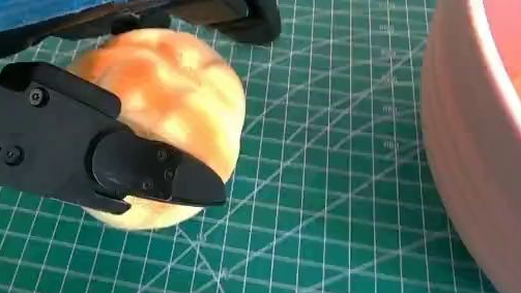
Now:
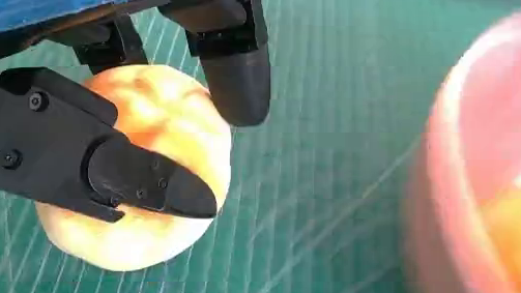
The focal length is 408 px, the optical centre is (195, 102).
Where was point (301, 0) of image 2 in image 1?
out of view
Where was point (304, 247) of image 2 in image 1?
[313, 140]
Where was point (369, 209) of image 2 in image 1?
[393, 97]
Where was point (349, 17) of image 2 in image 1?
out of view
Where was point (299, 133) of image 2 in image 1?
[310, 16]
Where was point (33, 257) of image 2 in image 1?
hidden
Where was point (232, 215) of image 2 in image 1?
hidden
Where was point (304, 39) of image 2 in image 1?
out of view
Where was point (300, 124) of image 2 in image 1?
[312, 7]
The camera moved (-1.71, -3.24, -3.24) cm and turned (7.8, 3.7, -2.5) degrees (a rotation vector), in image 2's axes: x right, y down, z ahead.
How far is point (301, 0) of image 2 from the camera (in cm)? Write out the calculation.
In image 1: out of view, so can't triangulate
Depth by eye: about 33.8 cm
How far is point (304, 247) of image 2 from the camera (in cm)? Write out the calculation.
In image 1: (313, 140)
Lens distortion: small
Corrected for the turn = (313, 140) rotated by (-7.8, -3.7, 2.5) degrees = (284, 201)
Shift in y = 201 - 247 = -46 px
Pixels from centre = 201 - 102 = 99 px
Depth = (focal length * move down - pixels from centre * move ahead) / shift = (408 * (-3.24) - 99 * (-3.24)) / (-46) = (-1321.92 - (-320.76)) / (-46) = -1001.16 / (-46) = 21.8 cm
